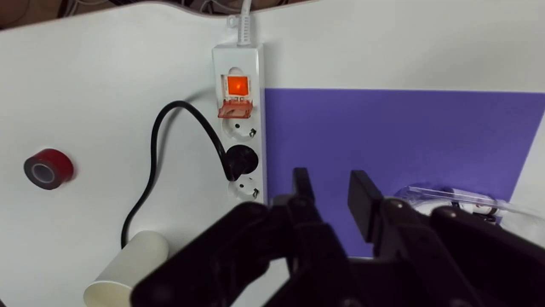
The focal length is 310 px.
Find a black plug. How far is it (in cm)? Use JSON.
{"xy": [243, 158], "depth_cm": 35.9}
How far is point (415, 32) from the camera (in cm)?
33.0
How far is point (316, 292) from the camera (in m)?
0.077
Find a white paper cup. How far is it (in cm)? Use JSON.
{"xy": [136, 260], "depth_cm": 43.1}
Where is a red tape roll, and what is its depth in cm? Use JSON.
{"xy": [48, 168], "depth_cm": 41.6}
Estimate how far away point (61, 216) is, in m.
0.483
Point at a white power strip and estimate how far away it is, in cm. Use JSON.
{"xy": [238, 55], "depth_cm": 31.5}
